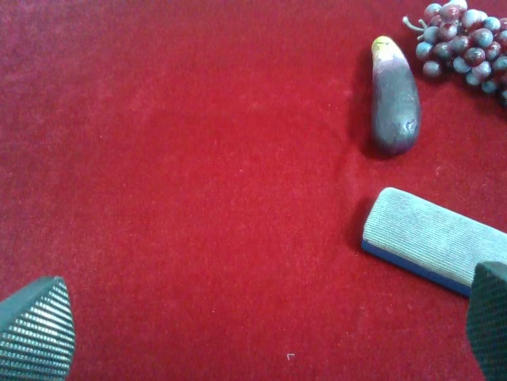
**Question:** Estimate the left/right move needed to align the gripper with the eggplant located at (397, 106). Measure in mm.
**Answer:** From here, 126 millimetres right.

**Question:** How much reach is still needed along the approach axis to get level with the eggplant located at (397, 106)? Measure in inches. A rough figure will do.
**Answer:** Estimated 13 inches.

